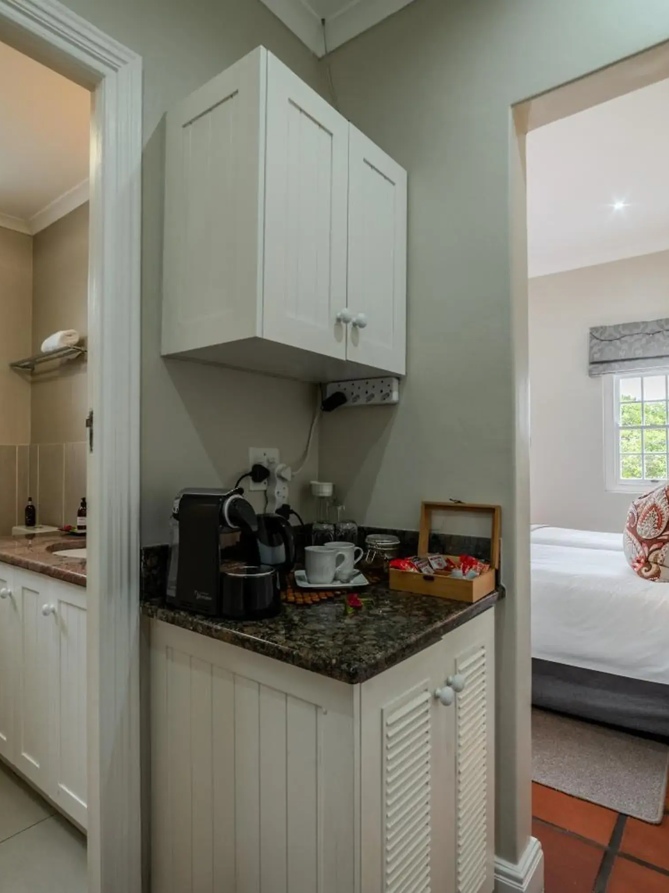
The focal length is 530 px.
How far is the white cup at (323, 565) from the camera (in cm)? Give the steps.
Edge pixels: (304, 559), (347, 559)
Physical size ≈ 10.8 cm
Apparent size = 347 − 304 = 43 px
Depth = focal length × physical size / apparent size = 530 × 10.8 / 43 = 133.1 cm
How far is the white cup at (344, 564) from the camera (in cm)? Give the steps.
Edge pixels: (343, 541), (343, 583)
Physical size ≈ 10.7 cm
Apparent size = 583 − 541 = 42 px
Depth = focal length × physical size / apparent size = 530 × 10.7 / 42 = 135.0 cm
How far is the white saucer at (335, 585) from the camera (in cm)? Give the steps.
Edge pixels: (294, 579), (368, 580)
Physical size ≈ 18.9 cm
Apparent size = √((368 − 294)² + (580 − 579)²) = 74 px
Depth = focal length × physical size / apparent size = 530 × 18.9 / 74 = 135.4 cm
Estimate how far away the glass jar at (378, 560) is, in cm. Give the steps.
Edge pixels: (380, 533), (380, 580)
Physical size ≈ 13.9 cm
Apparent size = 580 − 533 = 47 px
Depth = focal length × physical size / apparent size = 530 × 13.9 / 47 = 156.7 cm
